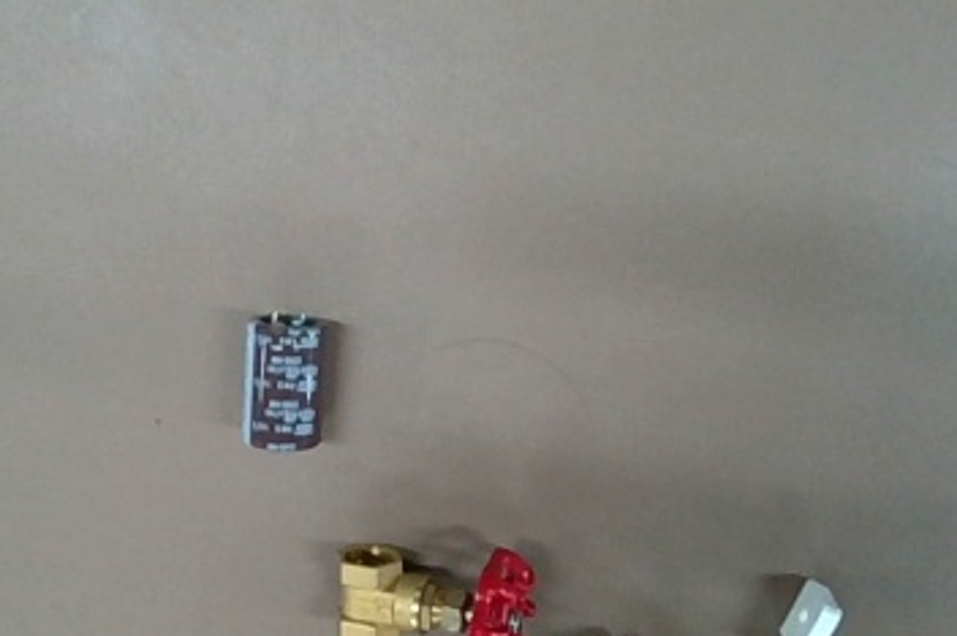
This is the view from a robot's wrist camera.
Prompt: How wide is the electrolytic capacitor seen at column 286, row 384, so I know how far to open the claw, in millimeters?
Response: 28

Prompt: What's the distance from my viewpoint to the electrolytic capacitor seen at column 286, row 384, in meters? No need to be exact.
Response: 0.38

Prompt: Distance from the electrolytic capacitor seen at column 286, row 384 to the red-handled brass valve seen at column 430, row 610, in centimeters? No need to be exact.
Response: 10

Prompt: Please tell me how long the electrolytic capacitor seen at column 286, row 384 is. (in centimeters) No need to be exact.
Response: 5

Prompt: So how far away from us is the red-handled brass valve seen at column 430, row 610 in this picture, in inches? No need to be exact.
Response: 15

